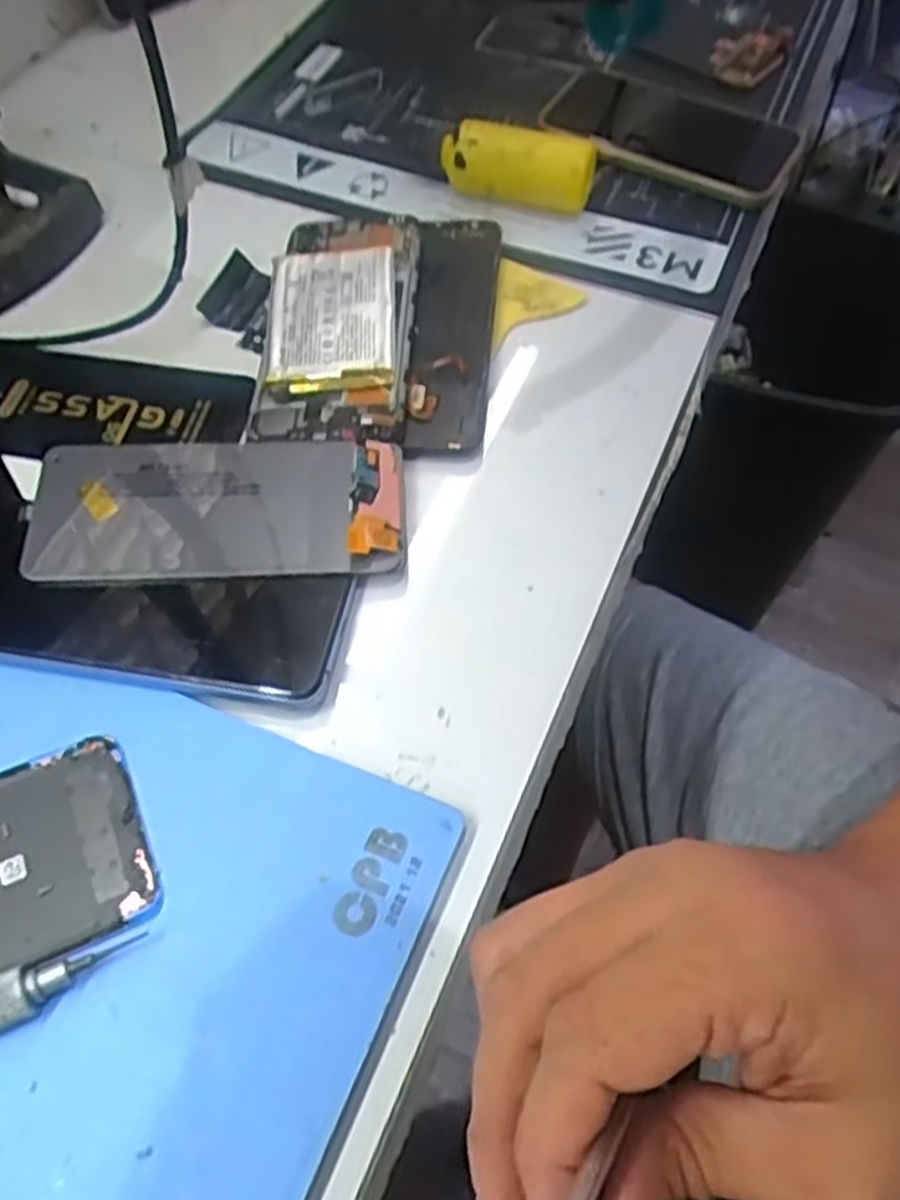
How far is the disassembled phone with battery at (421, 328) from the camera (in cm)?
44.6
